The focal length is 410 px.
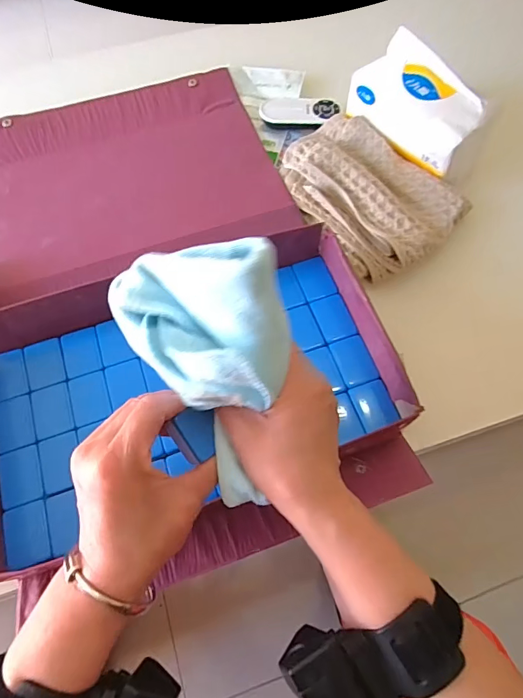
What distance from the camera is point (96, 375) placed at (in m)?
0.40

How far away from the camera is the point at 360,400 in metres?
0.39

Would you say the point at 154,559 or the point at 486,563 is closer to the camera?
the point at 154,559

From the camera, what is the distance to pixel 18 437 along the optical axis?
0.38m

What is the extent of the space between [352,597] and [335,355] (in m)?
0.22

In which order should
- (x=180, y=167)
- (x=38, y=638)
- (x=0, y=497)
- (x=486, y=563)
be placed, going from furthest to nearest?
(x=486, y=563) > (x=180, y=167) > (x=0, y=497) > (x=38, y=638)

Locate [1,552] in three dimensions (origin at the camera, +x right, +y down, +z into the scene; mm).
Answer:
(-214, 167, 338)

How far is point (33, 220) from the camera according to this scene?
1.632 ft

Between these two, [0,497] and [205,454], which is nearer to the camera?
[205,454]

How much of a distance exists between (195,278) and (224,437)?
10.2cm

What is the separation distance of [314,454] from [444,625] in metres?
0.11

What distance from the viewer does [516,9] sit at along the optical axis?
34.69 inches

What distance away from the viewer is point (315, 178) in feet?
1.61

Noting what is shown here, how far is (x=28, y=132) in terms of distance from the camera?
0.55m

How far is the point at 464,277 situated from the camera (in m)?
1.00

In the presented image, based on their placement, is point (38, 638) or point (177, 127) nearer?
point (38, 638)

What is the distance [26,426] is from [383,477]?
336 mm

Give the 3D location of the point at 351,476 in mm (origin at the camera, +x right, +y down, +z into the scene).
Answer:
(84, 118, 380)

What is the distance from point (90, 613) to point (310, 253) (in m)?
0.36

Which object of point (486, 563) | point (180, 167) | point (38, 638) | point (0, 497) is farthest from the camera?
point (486, 563)

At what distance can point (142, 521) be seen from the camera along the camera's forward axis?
0.23 metres

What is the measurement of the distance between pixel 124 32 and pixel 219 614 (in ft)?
5.57

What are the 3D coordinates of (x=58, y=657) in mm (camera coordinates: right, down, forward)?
(-108, 164, 218)
